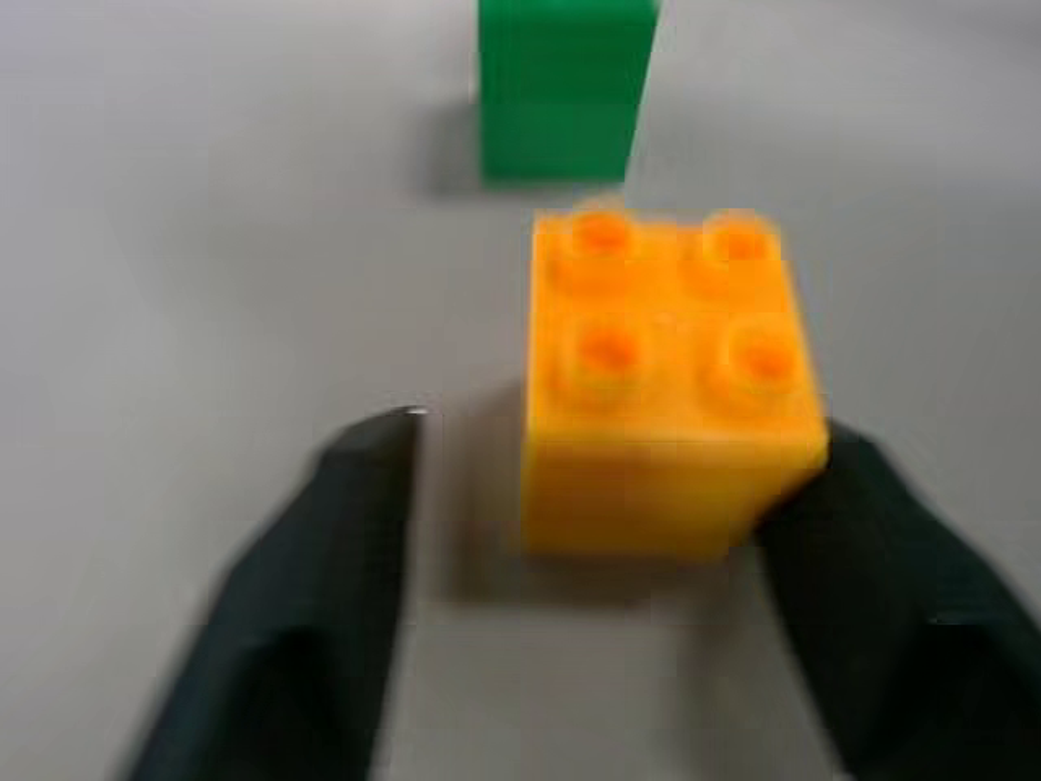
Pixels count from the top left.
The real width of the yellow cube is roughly 35 mm.
